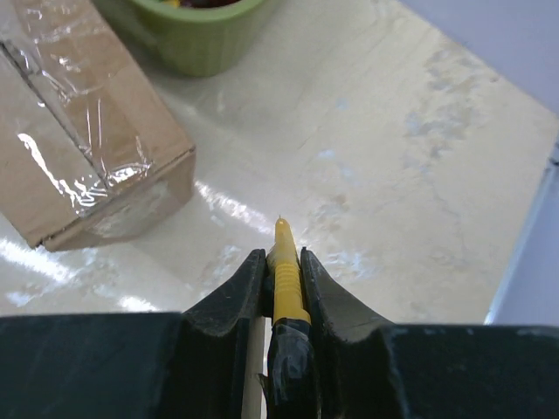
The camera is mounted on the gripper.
Query: The point at column 416, row 72 is how far from the camera, in m? Roughly is fine.
Result: 0.48 meters
Query: how far away is the point at column 19, row 170 from the camera in this shot
I need it in m. Roughly is fine.
Result: 0.18 meters
Query: I need to know which of the point at column 494, row 24 and the point at column 63, row 171 is farther from the camera.
Result: The point at column 494, row 24
Query: How far is the point at column 416, row 72 to the point at column 215, row 145, in m? Roughly is fine.
Result: 0.30 meters
